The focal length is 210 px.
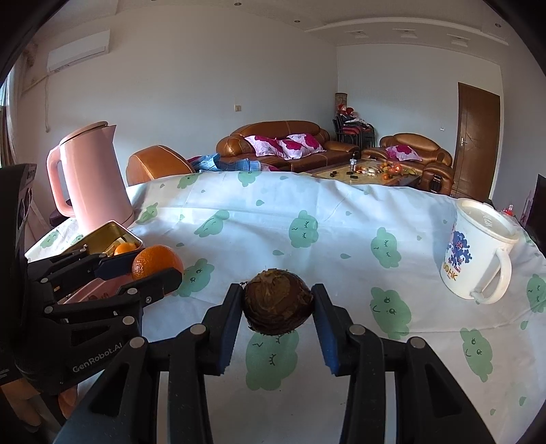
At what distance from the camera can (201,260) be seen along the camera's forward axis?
0.854 feet

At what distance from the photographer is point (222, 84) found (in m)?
2.21

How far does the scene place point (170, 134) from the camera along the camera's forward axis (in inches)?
81.58

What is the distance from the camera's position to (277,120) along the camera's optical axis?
3008 mm

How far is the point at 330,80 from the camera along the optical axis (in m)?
3.39

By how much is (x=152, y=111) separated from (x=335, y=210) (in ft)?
8.34

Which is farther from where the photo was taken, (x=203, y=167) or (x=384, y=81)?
(x=384, y=81)

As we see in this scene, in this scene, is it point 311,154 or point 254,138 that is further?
point 311,154

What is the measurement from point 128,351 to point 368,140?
13.999ft

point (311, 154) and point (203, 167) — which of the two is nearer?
point (203, 167)

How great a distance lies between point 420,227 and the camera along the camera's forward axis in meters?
0.26

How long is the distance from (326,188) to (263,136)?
2.60m

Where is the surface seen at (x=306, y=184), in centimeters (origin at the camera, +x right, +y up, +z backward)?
(5.0, 8.1, -32.7)

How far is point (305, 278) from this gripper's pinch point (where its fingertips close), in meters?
0.10

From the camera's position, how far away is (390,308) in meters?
0.18

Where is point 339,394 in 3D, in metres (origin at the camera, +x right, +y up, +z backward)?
(0.046, -0.116, -0.115)

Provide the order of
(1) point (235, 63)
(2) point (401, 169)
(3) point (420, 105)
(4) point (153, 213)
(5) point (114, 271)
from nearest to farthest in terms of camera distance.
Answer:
(5) point (114, 271), (4) point (153, 213), (2) point (401, 169), (1) point (235, 63), (3) point (420, 105)

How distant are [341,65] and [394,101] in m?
1.44

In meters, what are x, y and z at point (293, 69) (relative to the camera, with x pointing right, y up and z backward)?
(0.315, 2.853, -2.777)

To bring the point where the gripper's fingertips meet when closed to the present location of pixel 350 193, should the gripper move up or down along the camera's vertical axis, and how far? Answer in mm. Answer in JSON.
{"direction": "up", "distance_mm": 102}

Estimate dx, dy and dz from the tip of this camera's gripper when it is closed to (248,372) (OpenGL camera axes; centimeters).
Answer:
(-2.2, -7.0, -0.8)

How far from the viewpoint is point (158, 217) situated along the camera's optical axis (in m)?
0.37

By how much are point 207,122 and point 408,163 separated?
280.8 cm

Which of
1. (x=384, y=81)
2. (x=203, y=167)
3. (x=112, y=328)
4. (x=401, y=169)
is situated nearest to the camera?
(x=112, y=328)

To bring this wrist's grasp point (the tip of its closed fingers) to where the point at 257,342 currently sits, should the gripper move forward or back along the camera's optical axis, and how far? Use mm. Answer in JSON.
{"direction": "forward", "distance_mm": 32}

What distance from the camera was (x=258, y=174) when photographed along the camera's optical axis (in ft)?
1.18

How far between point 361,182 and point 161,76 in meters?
2.48
